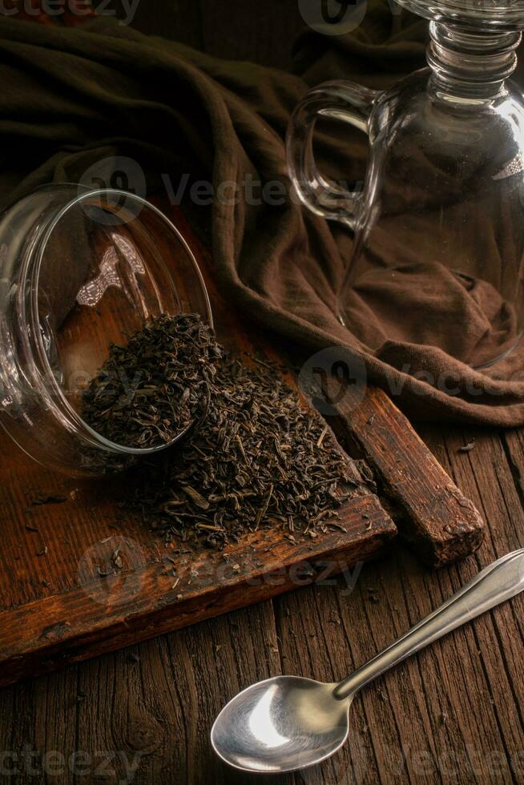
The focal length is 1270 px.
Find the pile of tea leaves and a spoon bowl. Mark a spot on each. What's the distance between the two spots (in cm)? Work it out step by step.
Pile of tea leaves: at (244, 460), depth ≈ 45.6 cm
Spoon bowl: at (281, 726), depth ≈ 41.0 cm
Gap across the image ≈ 8.4 cm
Depth gap = 45.6 - 41.0 = 4.6 cm
Straight-line distance = √(gap across the image² + depth gap²) = √(8.4² + 4.6²) = 9.6 cm
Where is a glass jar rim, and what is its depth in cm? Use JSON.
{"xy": [38, 339], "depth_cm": 42.4}
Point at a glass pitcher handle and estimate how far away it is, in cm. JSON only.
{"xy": [303, 146], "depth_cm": 52.5}
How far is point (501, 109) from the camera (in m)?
0.494
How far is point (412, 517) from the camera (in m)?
0.456
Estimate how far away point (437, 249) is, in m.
0.528
